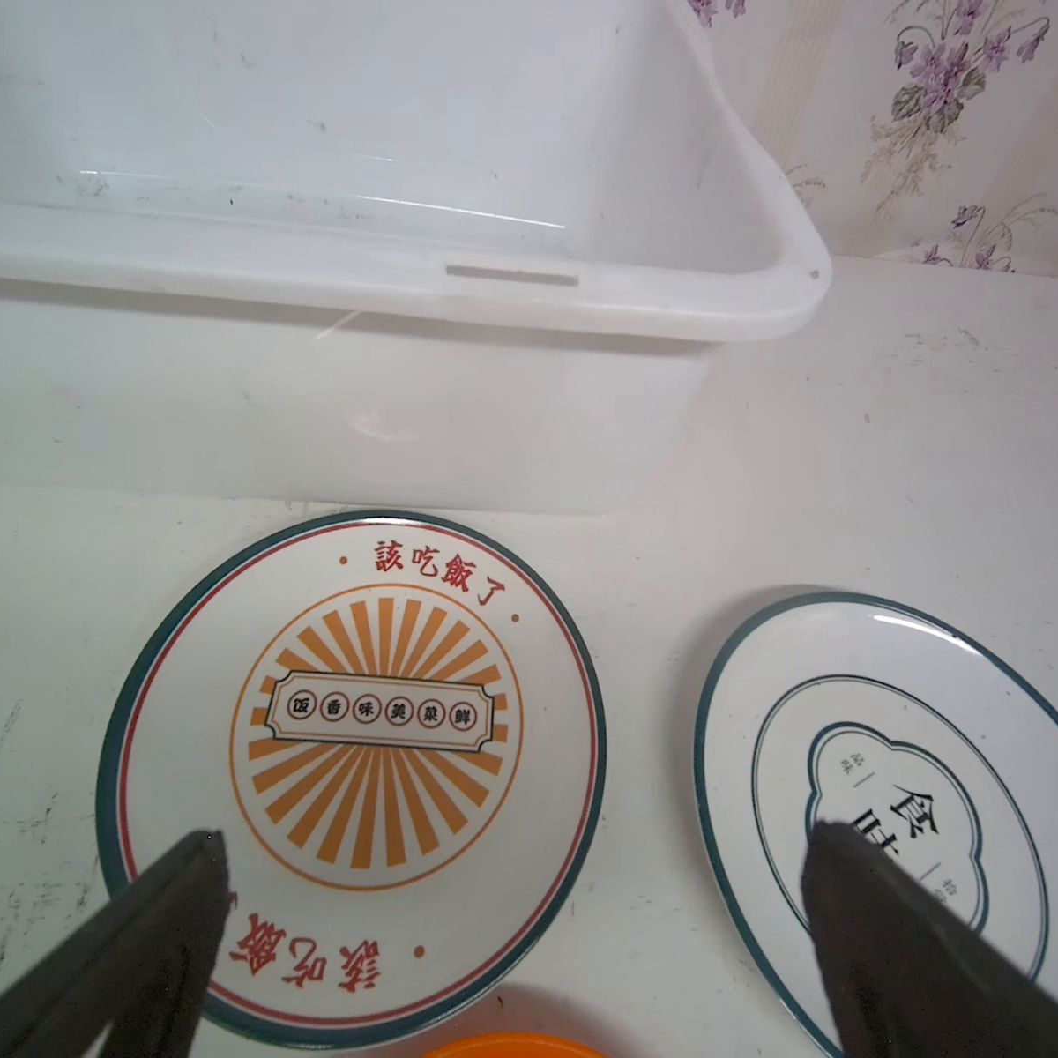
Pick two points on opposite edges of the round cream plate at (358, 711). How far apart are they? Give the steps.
True size ≈ 17.6 cm
Edges: (205, 579), (509, 968)
Apparent size = √((509 − 205)² + (968 − 579)²) = 494 px
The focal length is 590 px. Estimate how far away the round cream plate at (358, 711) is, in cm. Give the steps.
Depth = focal length × true size ÷ apparent size = 590 × 17.6 ÷ 494 = 21.0 cm
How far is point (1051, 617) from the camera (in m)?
0.312
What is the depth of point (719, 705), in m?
0.252
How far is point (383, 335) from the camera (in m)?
0.201
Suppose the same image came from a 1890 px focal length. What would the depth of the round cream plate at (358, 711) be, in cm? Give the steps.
Depth = focal length × true size ÷ apparent size = 1890 × 17.6 ÷ 494 = 67.3 cm
